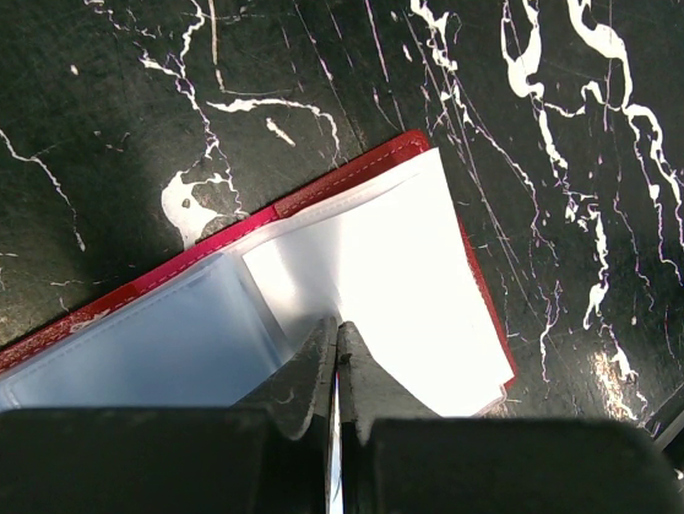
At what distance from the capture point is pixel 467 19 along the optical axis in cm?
16.7

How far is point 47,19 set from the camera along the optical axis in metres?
0.116

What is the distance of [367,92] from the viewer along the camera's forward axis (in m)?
0.153

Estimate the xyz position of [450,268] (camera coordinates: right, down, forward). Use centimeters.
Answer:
(3.9, 0.4, 17.0)

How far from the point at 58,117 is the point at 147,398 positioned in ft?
0.250

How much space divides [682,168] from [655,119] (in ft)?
0.100

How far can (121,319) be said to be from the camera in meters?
0.127

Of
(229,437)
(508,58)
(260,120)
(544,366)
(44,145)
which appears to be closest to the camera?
(229,437)

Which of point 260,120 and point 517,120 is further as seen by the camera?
point 517,120

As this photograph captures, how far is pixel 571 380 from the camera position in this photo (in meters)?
0.206

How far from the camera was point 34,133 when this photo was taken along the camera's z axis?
117mm

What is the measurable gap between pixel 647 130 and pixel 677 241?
5.7 centimetres

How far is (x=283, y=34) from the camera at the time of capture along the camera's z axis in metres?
0.141

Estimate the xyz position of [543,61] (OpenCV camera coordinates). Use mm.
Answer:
(77, -74, 183)

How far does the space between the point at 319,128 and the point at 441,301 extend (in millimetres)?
73

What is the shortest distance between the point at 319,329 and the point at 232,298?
2.8cm

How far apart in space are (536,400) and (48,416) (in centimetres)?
19.9

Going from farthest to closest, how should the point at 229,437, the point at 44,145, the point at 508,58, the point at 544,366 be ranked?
1. the point at 544,366
2. the point at 508,58
3. the point at 44,145
4. the point at 229,437

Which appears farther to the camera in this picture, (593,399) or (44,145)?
(593,399)

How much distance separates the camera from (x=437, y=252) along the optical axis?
0.548 feet

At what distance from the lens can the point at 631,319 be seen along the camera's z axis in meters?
0.219

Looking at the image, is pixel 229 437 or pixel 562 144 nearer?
pixel 229 437

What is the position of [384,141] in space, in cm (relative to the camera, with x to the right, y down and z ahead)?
(1.4, -3.8, 15.7)
